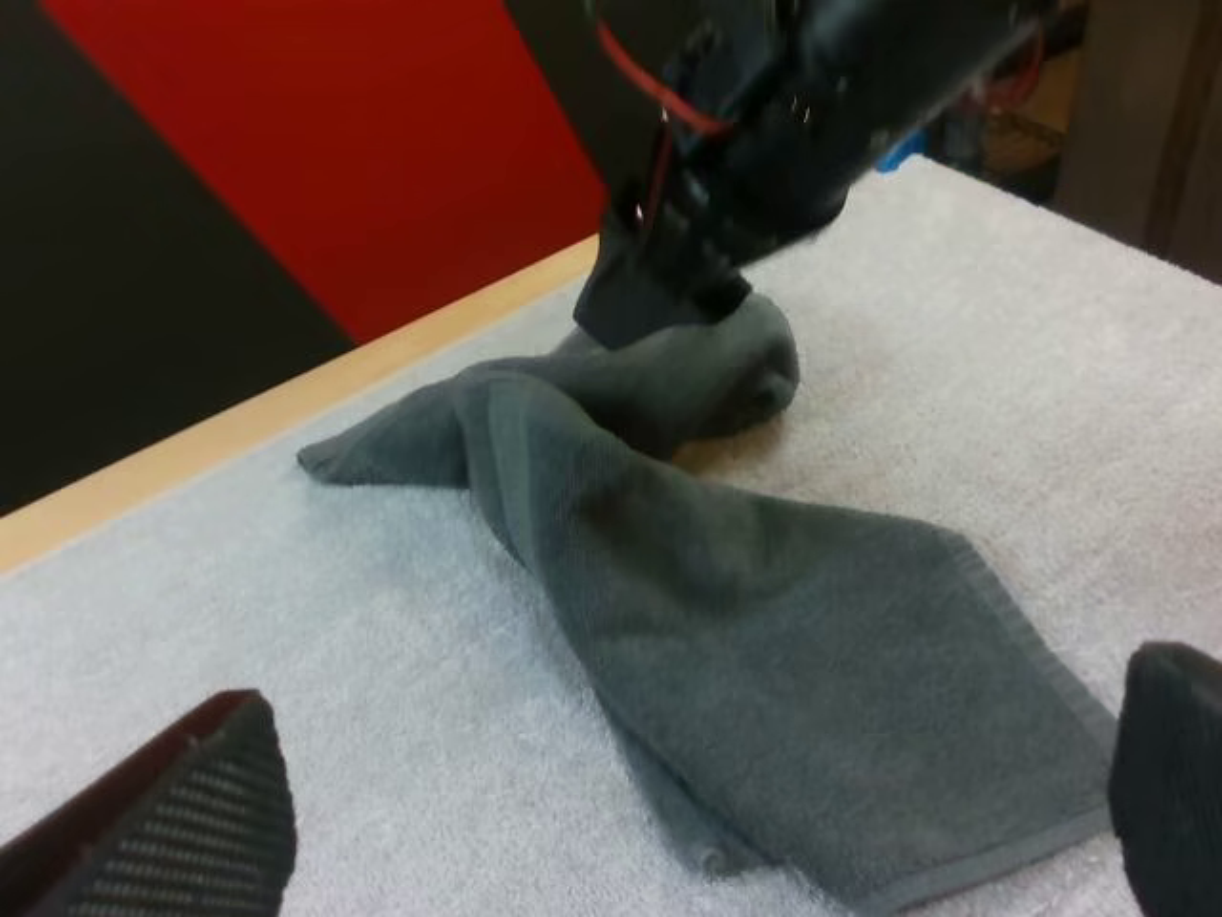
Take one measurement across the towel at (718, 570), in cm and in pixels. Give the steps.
True size ≈ 33.7 cm
Endpoints: (512, 359), (1010, 870)
Size in the image = √((1010 − 512)² + (870 − 359)²) = 714 px
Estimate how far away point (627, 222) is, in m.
0.420
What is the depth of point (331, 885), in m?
0.466
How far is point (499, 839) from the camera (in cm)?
47.0
